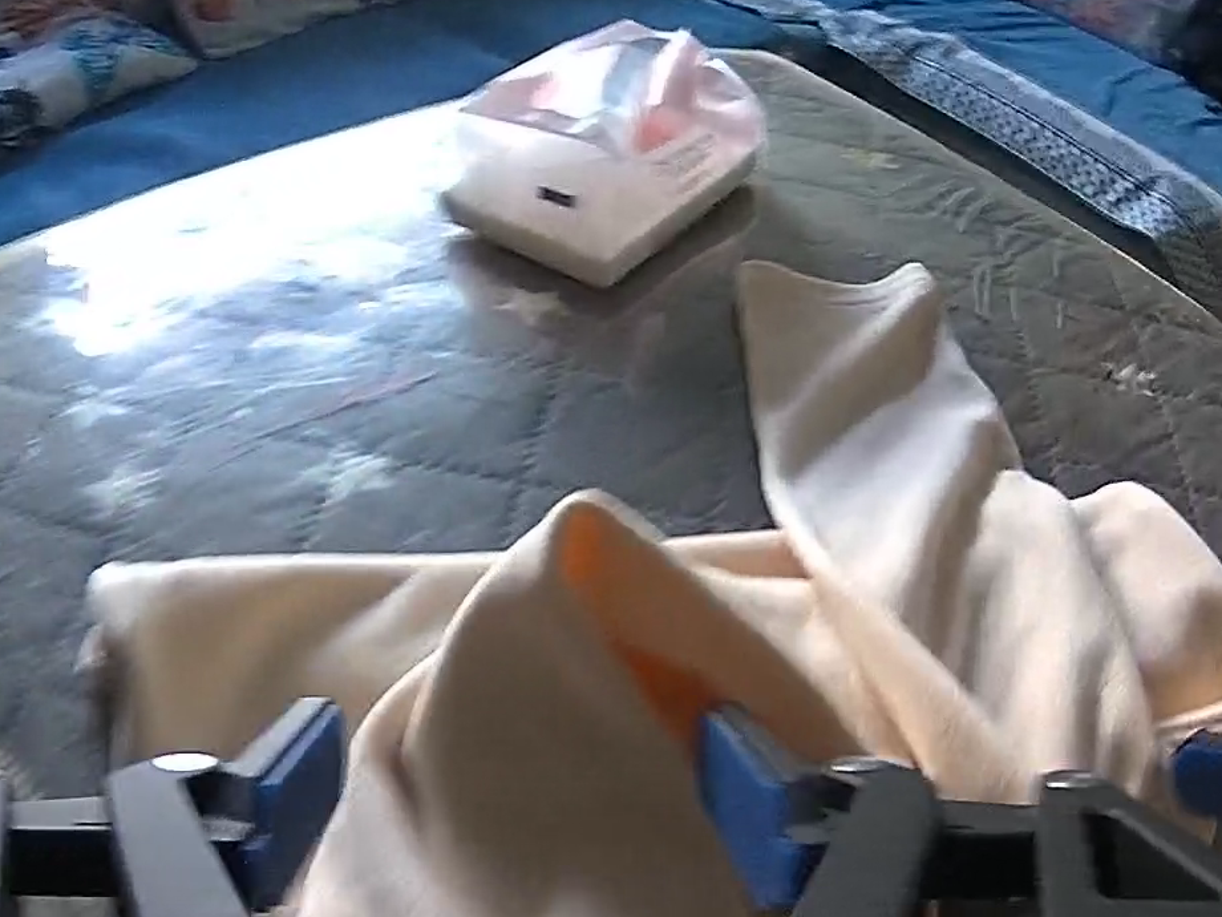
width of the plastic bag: 9 cm
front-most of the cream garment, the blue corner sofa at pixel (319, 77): the cream garment
